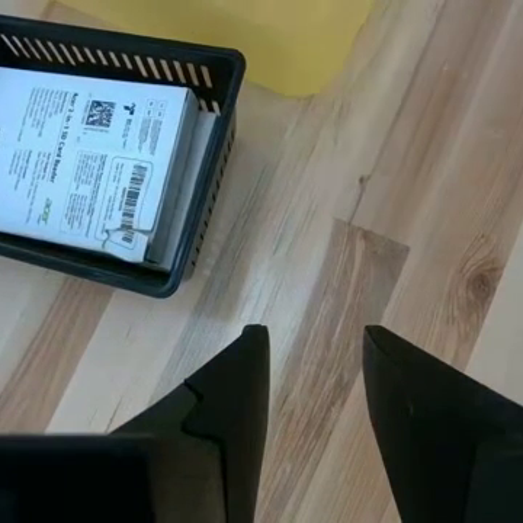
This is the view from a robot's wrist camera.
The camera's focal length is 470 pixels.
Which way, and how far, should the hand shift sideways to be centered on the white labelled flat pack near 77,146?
left: 0.106 metres
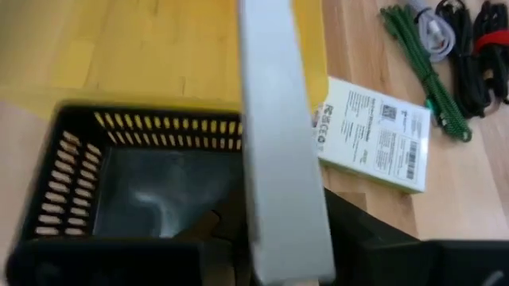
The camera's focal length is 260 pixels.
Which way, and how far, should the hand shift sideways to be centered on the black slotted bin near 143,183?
left: 0.104 metres
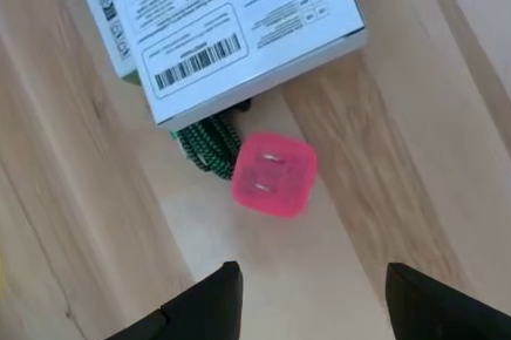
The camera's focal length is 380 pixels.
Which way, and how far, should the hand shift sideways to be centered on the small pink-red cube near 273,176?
left: 0.014 metres
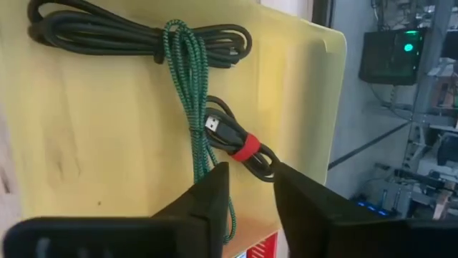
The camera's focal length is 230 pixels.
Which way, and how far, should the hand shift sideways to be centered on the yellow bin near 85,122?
left: 0.108 metres
